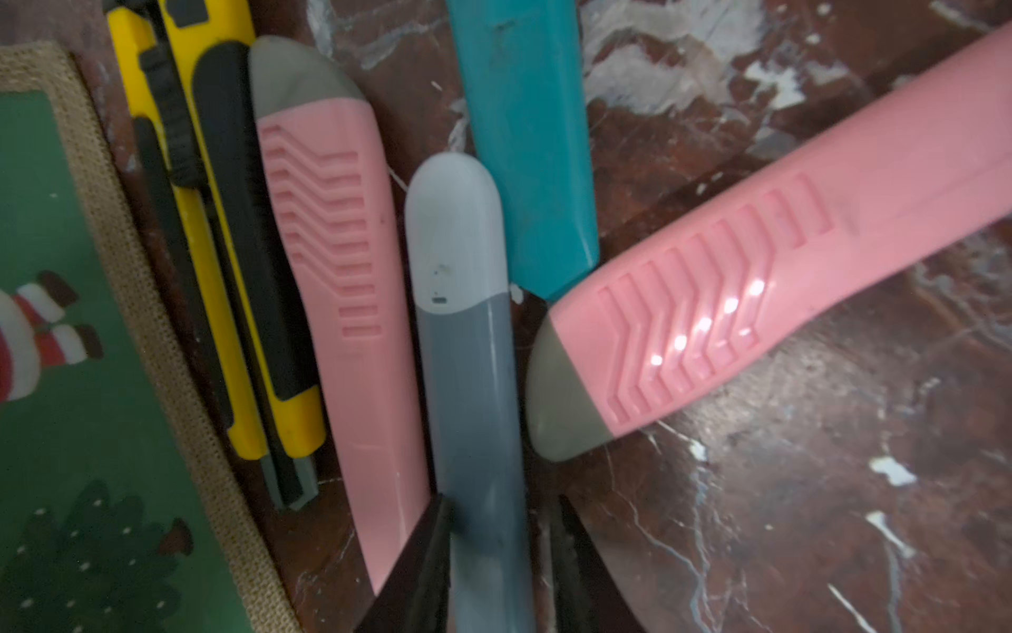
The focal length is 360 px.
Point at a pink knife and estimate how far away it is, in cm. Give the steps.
Pixel: (901, 181)
Endpoints: (741, 183), (819, 313)
Apparent size = √((819 - 741)² + (313 - 183)²) = 152 px
Physical size ≈ 2.8 cm
Distance = focal length · physical size / apparent size = 360 · 2.8 / 152 = 6.6 cm
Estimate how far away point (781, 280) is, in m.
0.07
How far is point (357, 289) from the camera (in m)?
0.09
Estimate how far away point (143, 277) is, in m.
0.12
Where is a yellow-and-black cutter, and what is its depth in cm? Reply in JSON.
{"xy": [181, 42], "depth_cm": 9.0}
